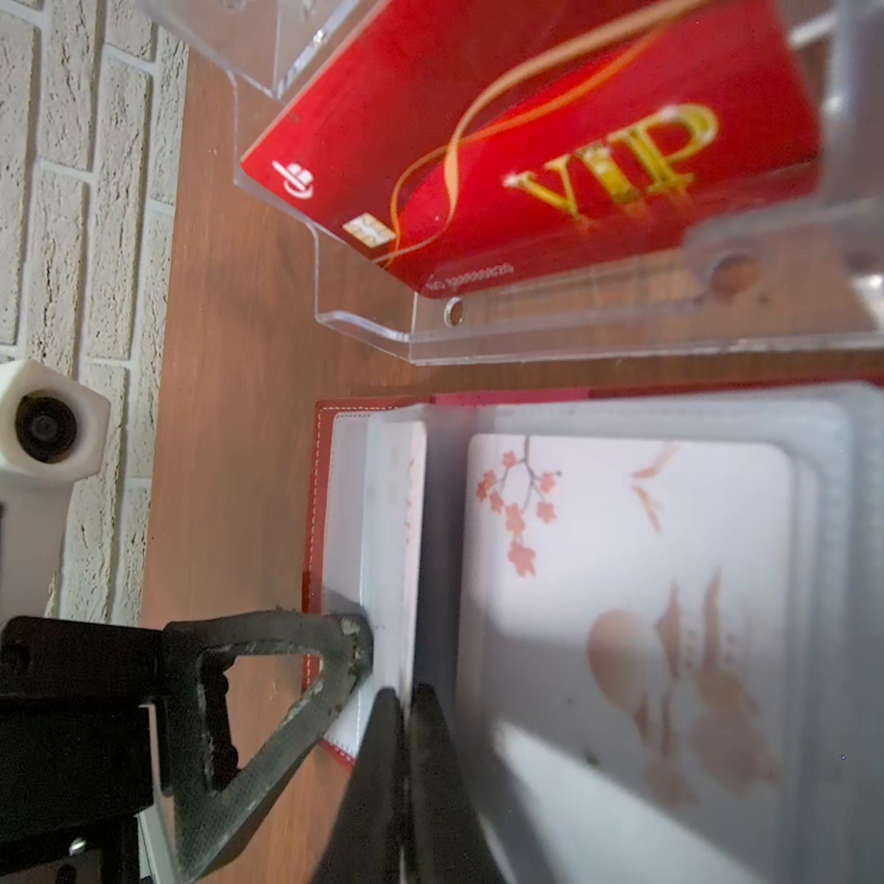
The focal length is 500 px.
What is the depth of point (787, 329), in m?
0.070
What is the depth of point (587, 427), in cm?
7.8
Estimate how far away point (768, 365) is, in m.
0.072
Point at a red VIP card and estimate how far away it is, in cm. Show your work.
Position in the image: (504, 142)
Edge pixels: (252, 148), (819, 148)
Apparent span = 819 − 252 = 567 px
Actual span ≈ 8.5 cm
Depth = focal length × actual span ÷ apparent span = 500 × 8.5 ÷ 567 = 7.5 cm
